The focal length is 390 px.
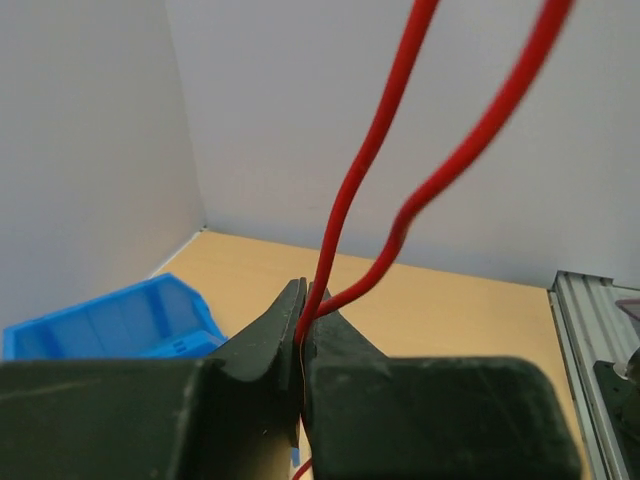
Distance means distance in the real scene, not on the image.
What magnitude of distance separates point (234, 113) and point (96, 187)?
28.0 cm

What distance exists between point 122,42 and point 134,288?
1.230 ft

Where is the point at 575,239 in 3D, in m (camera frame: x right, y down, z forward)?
(0.440, -0.011, 0.675)

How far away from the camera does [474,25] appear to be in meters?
0.55

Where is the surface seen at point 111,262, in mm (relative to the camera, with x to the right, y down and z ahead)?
(-353, 28, 650)

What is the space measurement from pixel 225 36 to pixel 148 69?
0.462 feet

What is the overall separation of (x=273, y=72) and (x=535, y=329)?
0.61m

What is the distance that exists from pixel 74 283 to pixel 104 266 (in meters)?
0.06

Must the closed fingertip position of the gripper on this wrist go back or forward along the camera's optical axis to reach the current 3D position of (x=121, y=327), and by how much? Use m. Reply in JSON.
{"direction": "forward", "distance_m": 0.398}

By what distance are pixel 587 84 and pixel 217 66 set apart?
59.1 centimetres

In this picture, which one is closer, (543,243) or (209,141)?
(543,243)

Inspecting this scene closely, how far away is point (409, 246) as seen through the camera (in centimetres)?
77.5

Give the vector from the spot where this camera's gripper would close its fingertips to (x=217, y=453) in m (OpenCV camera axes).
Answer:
(-0.005, 0.005, -0.109)

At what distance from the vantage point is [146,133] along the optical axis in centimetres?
67.2

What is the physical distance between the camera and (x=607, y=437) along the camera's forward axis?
18.13 inches

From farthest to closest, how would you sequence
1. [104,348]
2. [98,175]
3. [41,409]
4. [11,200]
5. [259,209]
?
[259,209], [98,175], [104,348], [11,200], [41,409]

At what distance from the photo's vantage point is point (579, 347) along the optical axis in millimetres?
580

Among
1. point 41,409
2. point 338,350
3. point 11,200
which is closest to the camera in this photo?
point 41,409

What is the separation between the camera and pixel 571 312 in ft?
2.12

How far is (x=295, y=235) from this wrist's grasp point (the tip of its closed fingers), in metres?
0.70

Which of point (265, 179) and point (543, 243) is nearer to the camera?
point (543, 243)

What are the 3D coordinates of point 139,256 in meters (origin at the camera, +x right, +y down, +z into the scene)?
(-0.334, 0.020, 0.710)

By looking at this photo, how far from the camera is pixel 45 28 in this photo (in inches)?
18.79

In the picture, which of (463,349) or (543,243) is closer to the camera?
(463,349)

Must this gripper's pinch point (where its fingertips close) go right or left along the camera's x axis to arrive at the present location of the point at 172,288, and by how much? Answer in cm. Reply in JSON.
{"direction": "left", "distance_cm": 21.3}

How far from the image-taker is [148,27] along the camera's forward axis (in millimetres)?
631

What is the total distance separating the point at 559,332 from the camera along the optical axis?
0.62m
